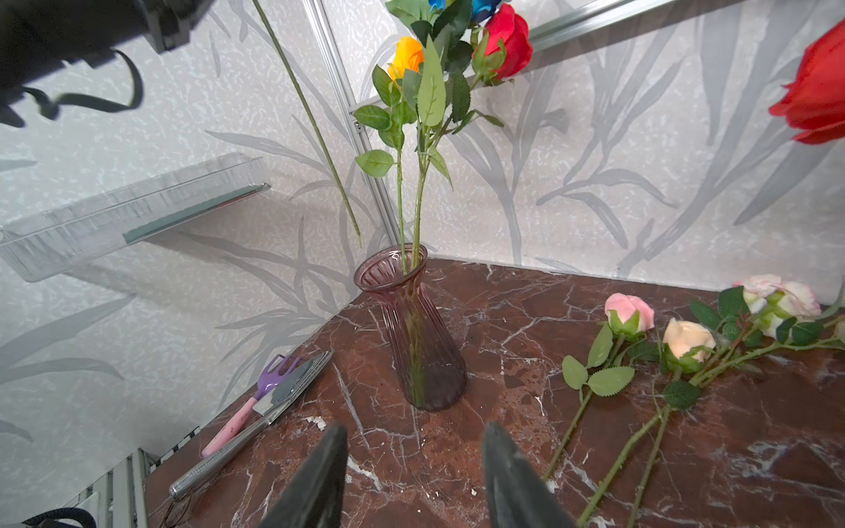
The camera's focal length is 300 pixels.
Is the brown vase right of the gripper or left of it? Right.
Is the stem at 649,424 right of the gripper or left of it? Right.
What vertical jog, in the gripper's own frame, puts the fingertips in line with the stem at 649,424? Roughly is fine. Down by 20 centimeters.
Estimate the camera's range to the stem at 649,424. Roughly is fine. 32 centimeters.
